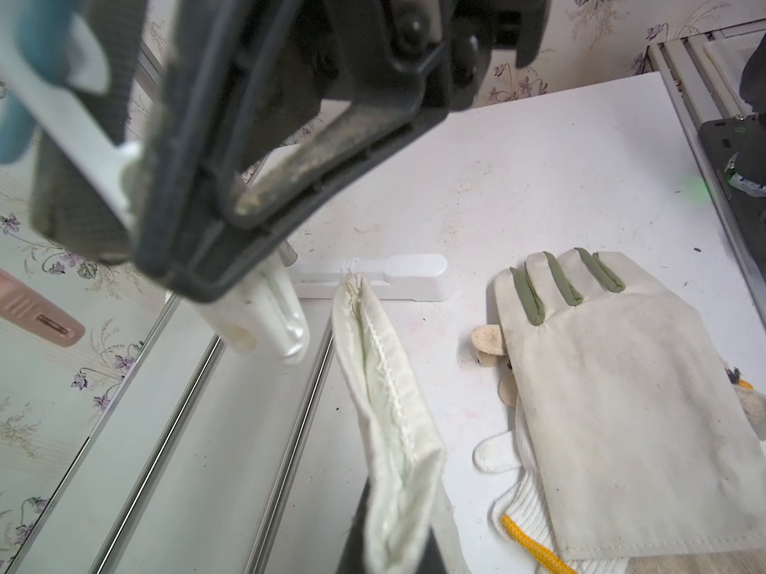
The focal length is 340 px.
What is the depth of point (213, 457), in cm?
37.4
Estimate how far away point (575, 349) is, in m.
0.28
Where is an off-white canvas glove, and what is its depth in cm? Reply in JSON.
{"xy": [659, 480], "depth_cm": 22.3}
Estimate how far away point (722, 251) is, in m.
0.33
